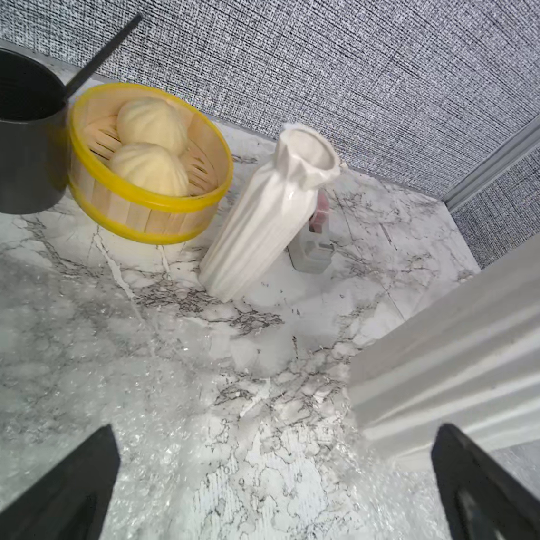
After a quarter turn clockwise of the image, which of the black mug or the grey tape dispenser lies closer to the right edge?
a: the grey tape dispenser
b: the black mug
b
If the black mug were moved across to the opposite side of the gripper, which way would it go in the image, left or right?
a: left
b: right
b
If the grey tape dispenser tows the black mug behind it, which way is the pair heading in the image, right or left?
a: left
b: right
b
A card covers exactly one half of the image, right or left. Which half must it be if the part of the yellow steamer basket at (149, 212) is showing?
a: right
b: left
a
Reading the photo as a north-up map, which of the black mug or the grey tape dispenser would you reach first when walking in from its southern edge?
a: the black mug
b: the grey tape dispenser
b
